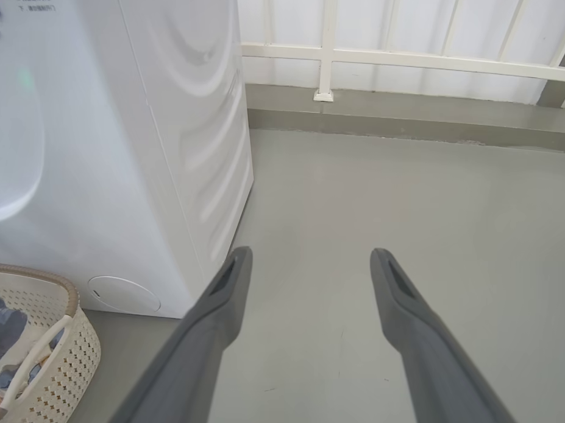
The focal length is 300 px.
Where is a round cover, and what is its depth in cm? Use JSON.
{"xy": [122, 294], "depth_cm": 43.1}
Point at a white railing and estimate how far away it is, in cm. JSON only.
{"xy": [460, 64], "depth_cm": 91.3}
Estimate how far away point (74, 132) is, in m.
0.258
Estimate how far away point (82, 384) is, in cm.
38.3
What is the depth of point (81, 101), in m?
0.238
